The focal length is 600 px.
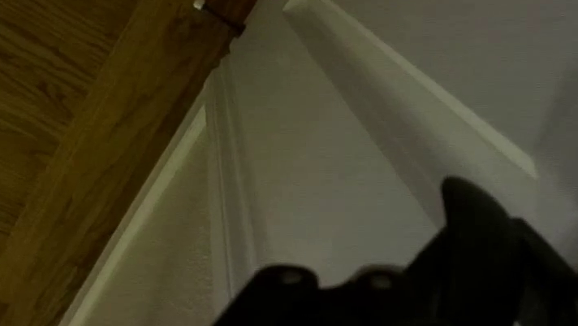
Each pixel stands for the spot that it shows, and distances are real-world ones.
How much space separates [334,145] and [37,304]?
0.895 meters

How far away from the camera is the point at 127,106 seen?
39.66 inches

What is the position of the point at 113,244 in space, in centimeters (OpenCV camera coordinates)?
(-28.8, 13.7, 103.7)

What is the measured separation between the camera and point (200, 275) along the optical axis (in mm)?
560

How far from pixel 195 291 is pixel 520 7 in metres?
0.379

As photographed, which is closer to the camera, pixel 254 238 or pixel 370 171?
pixel 370 171

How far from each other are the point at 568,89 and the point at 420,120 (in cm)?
10.7

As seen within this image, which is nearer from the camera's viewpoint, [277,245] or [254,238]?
[277,245]

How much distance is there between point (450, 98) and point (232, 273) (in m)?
0.219

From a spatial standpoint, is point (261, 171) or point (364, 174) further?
point (261, 171)

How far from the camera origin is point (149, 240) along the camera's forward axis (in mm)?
843

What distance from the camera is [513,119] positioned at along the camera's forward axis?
257mm

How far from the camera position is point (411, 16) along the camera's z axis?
0.418 meters

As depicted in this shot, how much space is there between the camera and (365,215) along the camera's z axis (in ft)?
1.061

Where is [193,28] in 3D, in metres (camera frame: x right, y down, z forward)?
(-0.144, -0.208, 0.975)

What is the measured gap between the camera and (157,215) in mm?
880

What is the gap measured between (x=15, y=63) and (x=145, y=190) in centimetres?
26.0

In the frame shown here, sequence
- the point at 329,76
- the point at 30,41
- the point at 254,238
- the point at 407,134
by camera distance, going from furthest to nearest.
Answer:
the point at 30,41, the point at 329,76, the point at 254,238, the point at 407,134

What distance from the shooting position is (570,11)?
0.257 meters

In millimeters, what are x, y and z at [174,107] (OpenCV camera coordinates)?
(-183, -88, 1018)

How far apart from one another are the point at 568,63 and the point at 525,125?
0.102 ft

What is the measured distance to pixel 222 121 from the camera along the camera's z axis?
0.752m

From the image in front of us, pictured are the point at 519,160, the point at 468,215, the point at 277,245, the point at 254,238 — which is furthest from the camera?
the point at 254,238
